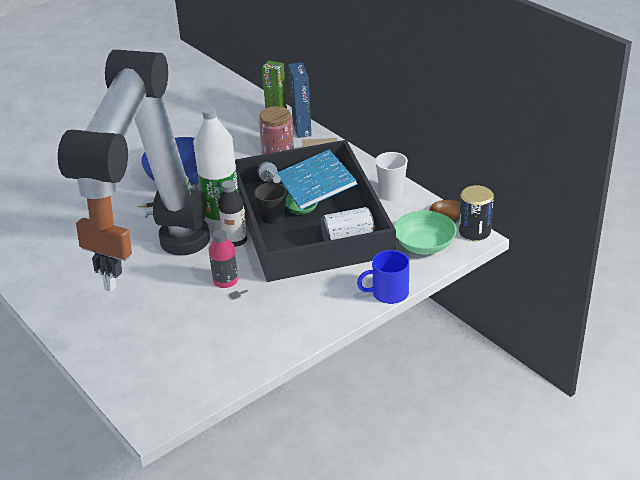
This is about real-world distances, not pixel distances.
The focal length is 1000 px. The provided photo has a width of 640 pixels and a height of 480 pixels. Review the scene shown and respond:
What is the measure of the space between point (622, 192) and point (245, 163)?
69.98 inches

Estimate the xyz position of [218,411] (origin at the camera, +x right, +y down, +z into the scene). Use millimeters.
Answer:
(-195, 329, 1919)

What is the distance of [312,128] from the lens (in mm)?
2727

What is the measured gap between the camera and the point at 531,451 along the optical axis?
2750 millimetres

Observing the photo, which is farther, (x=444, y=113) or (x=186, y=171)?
(x=444, y=113)

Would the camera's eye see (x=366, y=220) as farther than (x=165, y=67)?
Yes

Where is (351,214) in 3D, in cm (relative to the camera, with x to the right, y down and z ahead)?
(7.2, -5.8, 227.5)

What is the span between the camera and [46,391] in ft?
9.88

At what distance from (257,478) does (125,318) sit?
0.79 m

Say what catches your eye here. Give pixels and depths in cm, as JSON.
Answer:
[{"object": "cup", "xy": [271, 201], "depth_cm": 233.0}, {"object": "bottle", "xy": [213, 163], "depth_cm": 224.5}]

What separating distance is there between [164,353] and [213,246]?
259mm

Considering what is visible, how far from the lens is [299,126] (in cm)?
267.0

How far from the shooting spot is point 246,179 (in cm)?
251.5

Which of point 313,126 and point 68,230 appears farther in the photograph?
point 313,126

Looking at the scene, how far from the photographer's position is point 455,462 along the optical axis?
8.960ft

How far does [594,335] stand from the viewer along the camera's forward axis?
3.10 metres

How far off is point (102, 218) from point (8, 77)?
4.523 ft

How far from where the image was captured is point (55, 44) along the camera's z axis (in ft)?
10.51
